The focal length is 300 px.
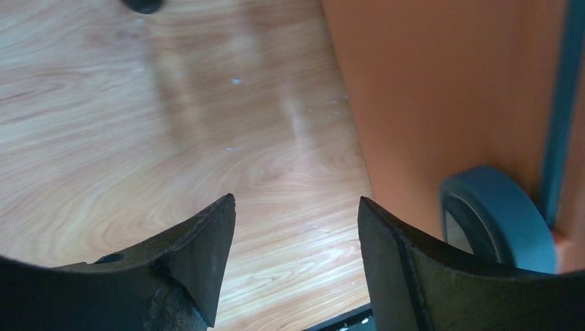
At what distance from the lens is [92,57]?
0.451ft

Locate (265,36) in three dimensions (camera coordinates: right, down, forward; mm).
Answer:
(-17, -69, 156)

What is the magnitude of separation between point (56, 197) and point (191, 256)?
12.6 centimetres

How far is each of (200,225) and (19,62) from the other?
116 millimetres

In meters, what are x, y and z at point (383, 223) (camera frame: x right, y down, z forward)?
(0.031, 0.020, 0.106)

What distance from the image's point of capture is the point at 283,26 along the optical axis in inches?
6.14

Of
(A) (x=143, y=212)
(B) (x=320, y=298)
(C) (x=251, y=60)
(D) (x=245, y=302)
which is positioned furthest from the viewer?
(B) (x=320, y=298)

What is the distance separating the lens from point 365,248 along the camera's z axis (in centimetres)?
13.0

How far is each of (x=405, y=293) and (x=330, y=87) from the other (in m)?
0.128

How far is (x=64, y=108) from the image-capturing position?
0.469ft

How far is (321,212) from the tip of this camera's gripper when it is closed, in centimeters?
7.6

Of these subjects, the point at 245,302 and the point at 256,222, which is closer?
the point at 256,222

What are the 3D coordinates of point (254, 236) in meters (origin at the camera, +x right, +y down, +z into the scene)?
(-0.031, 0.049, 0.213)

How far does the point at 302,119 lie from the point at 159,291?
134 mm

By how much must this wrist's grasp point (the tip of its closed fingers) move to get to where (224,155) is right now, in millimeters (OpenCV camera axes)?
(-42, -25, 29)

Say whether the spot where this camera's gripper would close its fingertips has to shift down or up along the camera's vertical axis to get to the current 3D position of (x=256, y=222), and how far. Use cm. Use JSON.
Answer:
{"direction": "down", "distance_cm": 2.0}

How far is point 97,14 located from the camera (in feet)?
0.429

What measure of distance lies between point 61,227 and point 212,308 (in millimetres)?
120

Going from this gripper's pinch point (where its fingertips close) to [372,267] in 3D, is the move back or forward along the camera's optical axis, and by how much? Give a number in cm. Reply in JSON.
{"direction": "back", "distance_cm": 3.0}

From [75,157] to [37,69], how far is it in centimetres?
4.4

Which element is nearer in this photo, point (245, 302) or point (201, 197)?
point (201, 197)

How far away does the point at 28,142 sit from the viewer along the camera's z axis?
145mm

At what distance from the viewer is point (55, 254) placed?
0.174 metres

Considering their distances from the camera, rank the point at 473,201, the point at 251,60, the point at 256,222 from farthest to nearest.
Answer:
the point at 256,222
the point at 251,60
the point at 473,201

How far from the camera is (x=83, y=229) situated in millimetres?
173

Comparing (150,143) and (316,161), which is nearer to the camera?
(150,143)

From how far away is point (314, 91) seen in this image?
17.7cm
